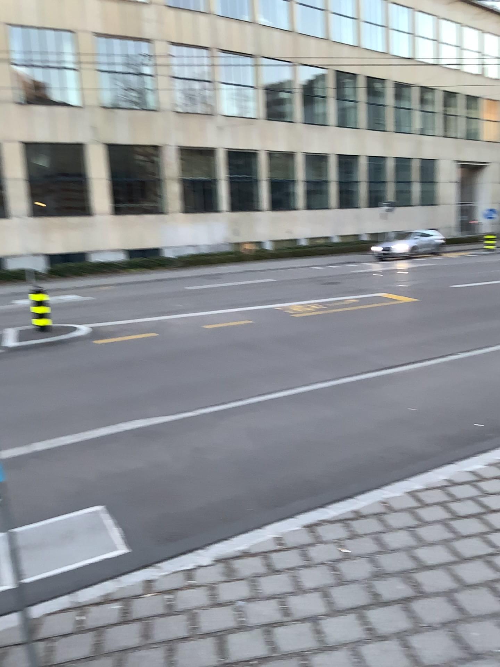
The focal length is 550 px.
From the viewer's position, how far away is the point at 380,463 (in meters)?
3.85

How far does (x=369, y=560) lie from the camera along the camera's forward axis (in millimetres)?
2705

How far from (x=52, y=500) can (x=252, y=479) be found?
1343 millimetres

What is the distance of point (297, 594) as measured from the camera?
2.49 meters

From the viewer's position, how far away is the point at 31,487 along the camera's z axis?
12.8ft

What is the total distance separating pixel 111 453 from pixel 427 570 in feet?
8.93

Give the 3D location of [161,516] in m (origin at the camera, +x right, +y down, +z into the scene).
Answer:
(-0.53, 1.15, 3.35)

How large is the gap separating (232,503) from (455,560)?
1365 mm

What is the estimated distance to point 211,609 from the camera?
2.43 m

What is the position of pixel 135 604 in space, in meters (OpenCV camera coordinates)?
(-0.52, 1.27, 2.52)

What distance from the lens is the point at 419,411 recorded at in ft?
15.8

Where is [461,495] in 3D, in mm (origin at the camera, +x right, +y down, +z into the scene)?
(1253, 997, 3266)

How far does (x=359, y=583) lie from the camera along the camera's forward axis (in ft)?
8.28

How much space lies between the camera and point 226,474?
389cm

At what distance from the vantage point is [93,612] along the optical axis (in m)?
2.49
